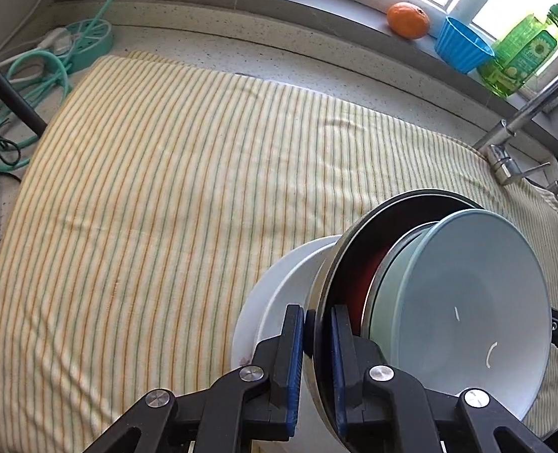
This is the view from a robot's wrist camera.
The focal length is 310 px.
Nearer to camera: the steel bowl at pixel (351,248), or the green soap bottle at pixel (526,47)?

steel bowl

Nearer to camera: the blue cup at pixel (464,45), or the white dish at pixel (276,293)?

white dish

Nearer to camera: the pale blue bowl at pixel (466,303), or the faucet at pixel (549,90)?

pale blue bowl

Nearer to camera: the striped cloth at pixel (176,202), or point (445,198)?

point (445,198)

